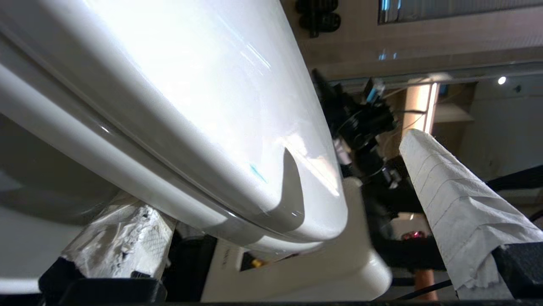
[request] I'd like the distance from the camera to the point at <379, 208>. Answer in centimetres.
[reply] 33.6cm
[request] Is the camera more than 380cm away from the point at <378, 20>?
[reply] no
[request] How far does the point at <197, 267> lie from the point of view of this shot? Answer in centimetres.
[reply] 46.2cm
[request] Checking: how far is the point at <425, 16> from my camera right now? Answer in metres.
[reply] 1.639m
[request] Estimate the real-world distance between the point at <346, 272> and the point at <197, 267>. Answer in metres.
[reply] 0.272m
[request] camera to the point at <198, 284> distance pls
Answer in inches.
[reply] 17.1in
